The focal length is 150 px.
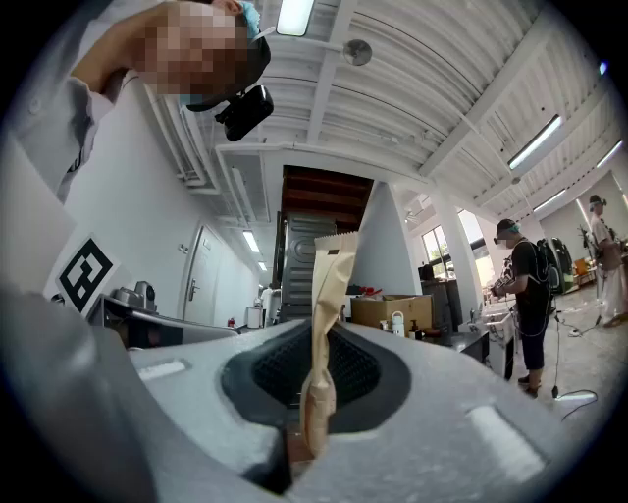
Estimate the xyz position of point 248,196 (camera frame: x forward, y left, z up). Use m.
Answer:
(2.232, 1.140, 0.829)

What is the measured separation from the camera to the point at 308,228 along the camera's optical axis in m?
1.37

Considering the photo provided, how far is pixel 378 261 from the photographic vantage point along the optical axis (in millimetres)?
2035

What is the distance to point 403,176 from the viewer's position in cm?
174.5

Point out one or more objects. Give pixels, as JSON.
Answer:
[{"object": "flat brown paper packet", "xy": [329, 294]}]

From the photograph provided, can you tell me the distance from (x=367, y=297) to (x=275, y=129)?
2030mm

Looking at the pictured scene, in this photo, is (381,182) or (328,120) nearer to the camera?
(328,120)

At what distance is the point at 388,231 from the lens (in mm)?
1852

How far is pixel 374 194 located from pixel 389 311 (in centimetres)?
183.9

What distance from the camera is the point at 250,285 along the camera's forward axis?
15.558 ft

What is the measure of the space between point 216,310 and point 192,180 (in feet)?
7.99

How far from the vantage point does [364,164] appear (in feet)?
5.33

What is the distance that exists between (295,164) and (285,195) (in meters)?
0.47

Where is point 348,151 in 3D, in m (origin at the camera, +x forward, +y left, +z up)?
(1.541, -0.356, 1.119)

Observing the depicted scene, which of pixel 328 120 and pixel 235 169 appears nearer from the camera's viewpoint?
pixel 328 120

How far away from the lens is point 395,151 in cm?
165.5

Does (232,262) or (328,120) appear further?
(232,262)

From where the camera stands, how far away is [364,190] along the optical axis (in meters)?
2.08
